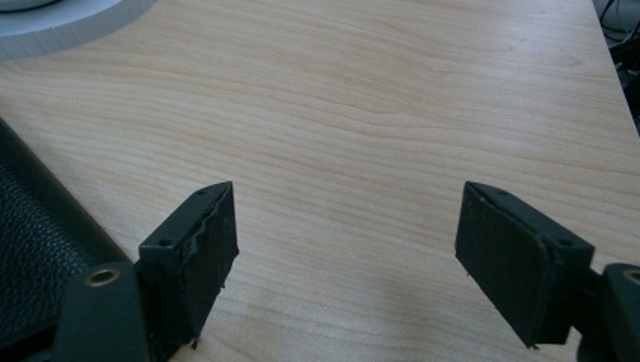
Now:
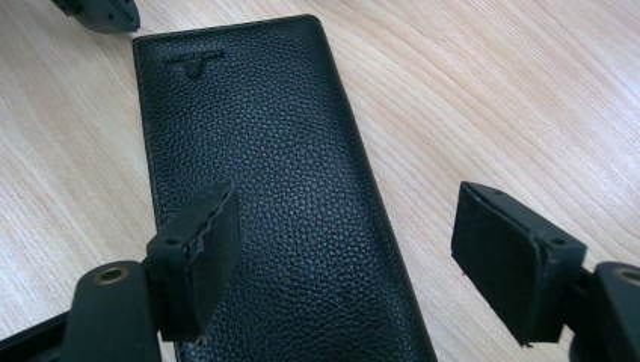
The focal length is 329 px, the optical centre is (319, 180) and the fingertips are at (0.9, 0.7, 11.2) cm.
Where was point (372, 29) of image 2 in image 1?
[90, 68]
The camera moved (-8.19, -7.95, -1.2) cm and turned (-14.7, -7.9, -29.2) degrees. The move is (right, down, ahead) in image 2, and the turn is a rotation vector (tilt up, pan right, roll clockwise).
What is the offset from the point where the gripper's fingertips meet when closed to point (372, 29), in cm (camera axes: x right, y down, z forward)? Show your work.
Same point in image 1: (90, 68)
Lens distortion: small
Corrected for the turn = (90, 68) rotated by (14.7, 7.9, 29.2) degrees = (229, -124)
Shift in y = -124 - 29 = -153 px
Pixels from centre = -124 - 180 = -304 px
Depth = (focal length * move down - pixels from centre * move ahead) / shift = (329 * (-7.95) - (-304) * (-1.2)) / (-153) = (-2615.55 - 364.8) / (-153) = -2980.35 / (-153) = 19.5 cm
Right of the camera = (x - centre x) * depth / focal length = (372 - 319) * 19.5 / 329 = 3.1 cm
Down from the camera = (y - centre y) * depth / focal length = (29 - 180) * 19.5 / 329 = -8.9 cm
From the fingertips = (right, down, depth) - fingertips = (3.1, -8.9, 19.5) - (0.9, 0.7, 11.2) = (2.2, -9.6, 8.3) cm
If I closed now, would that point be between the fingertips? no
